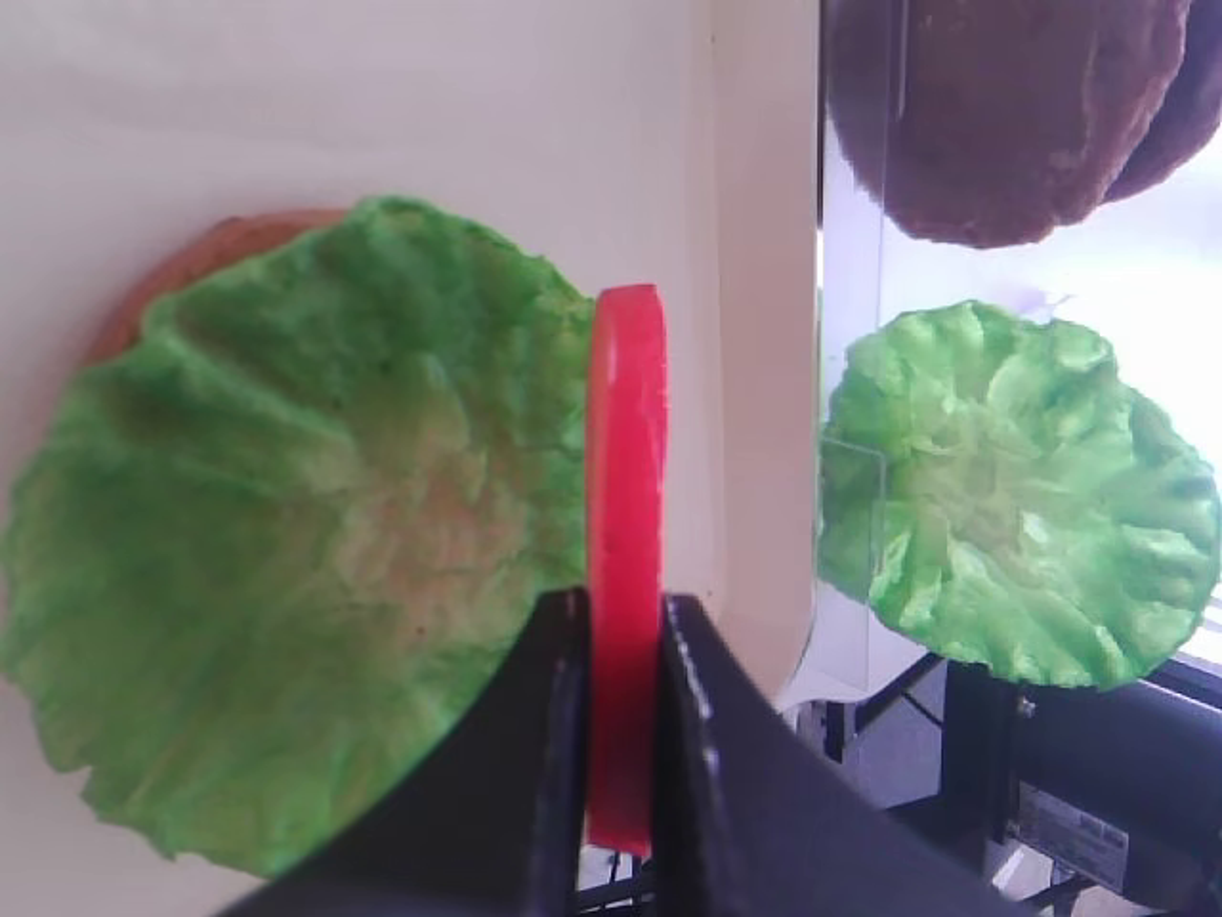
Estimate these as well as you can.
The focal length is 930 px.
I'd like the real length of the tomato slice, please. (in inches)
2.5

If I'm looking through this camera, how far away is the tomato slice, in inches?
4.1

